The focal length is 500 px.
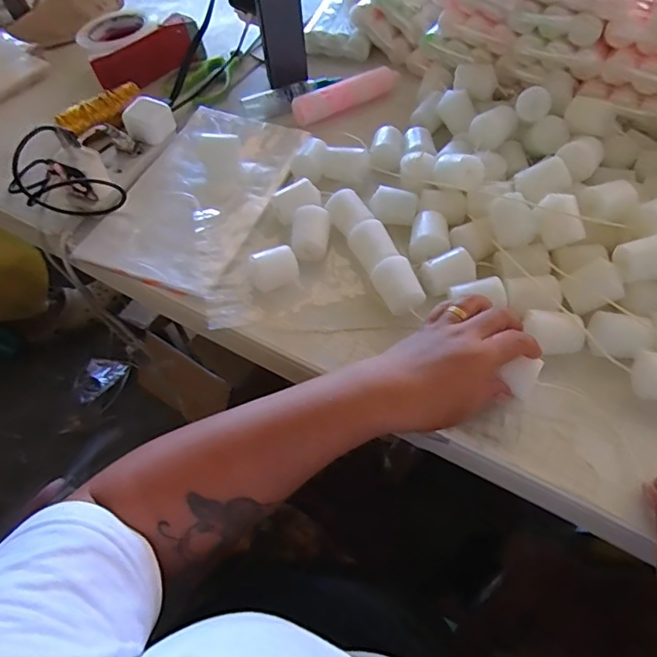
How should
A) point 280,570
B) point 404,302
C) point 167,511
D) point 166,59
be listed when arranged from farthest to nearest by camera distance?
point 166,59 > point 280,570 > point 404,302 > point 167,511

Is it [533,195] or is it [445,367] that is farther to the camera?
[533,195]

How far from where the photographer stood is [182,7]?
0.856 metres

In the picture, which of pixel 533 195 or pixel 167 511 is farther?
pixel 533 195

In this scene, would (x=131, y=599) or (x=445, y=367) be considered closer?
(x=131, y=599)

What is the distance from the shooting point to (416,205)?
0.495m

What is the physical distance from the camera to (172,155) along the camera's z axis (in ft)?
1.895

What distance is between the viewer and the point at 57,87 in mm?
747

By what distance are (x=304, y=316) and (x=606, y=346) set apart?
262 mm

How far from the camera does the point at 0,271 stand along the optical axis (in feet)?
2.704

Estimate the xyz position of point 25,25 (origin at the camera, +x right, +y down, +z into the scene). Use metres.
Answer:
(-0.476, -0.477, 0.769)

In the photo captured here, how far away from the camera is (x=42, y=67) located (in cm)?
73.5

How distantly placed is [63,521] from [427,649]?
9.68 inches

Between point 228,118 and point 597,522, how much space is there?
1.873 feet

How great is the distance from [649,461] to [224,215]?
0.445 meters

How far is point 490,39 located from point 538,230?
0.976 ft

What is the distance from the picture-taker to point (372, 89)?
2.026 ft

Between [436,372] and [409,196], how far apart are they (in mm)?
232

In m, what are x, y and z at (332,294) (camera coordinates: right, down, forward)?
(0.005, -0.033, 0.475)

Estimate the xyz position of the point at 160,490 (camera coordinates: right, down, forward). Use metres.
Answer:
(-0.106, 0.102, 0.327)

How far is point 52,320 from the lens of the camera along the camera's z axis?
136.3 centimetres

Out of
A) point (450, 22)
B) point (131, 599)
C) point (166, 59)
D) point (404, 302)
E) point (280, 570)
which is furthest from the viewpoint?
point (166, 59)

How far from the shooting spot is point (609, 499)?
35.3cm
